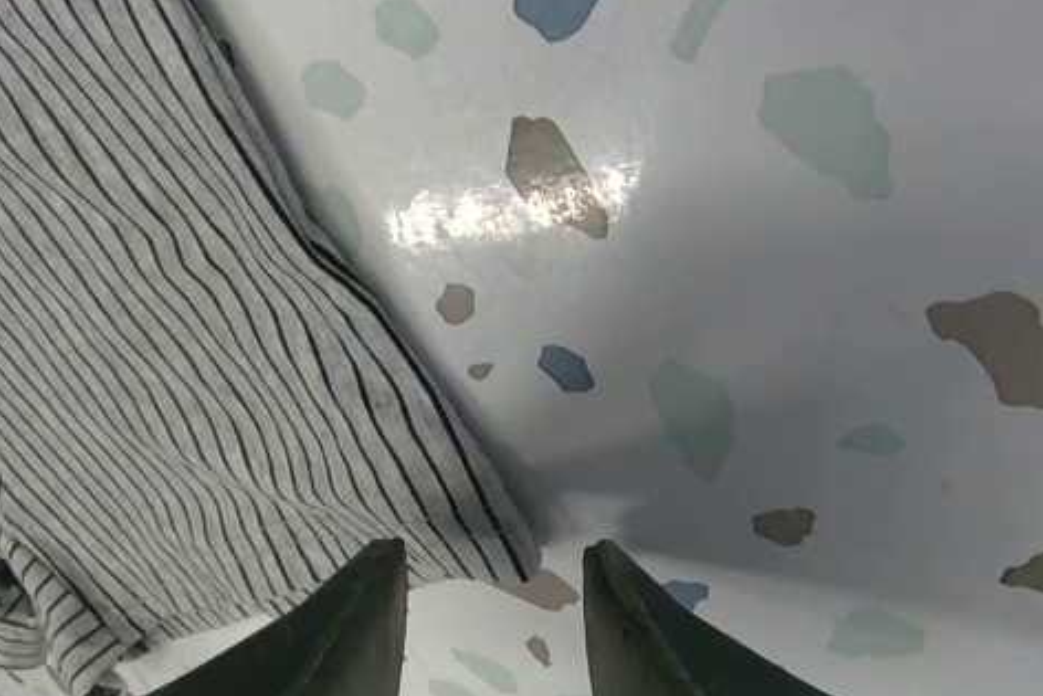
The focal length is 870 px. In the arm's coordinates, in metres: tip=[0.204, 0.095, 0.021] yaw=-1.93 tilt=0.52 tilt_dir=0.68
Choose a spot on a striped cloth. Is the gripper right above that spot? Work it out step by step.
Striped cloth: pixel (91, 401)
Going straight down, the gripper lands at: (521, 512)
Gap right in the picture ≈ -0.110 m
Gap up in the picture ≈ -0.007 m (measured in the arm's xy plane; from this camera angle, the point appears above the landing spot)
Picture right, in the arm's axes = (cos(yaw), sin(yaw)) = (cos(-1.93), sin(-1.93)) = (-0.352, -0.936)
Picture up, in the arm's axes = (-sin(yaw), cos(yaw)) = (0.936, -0.352)
Move = gap right · picture right + gap up · picture up = -0.110 · (-0.352, -0.936) + (-0.007) · (0.936, -0.352) = (0.032, 0.105) m
Target = tip + move = (0.204, 0.095) + (0.032, 0.105) = (0.236, 0.200) m
Distance to move = √(0.032² + 0.105²) = 0.110 m
Lined up (within 0.02 m)? 0.110 ≥ 0.02, so no
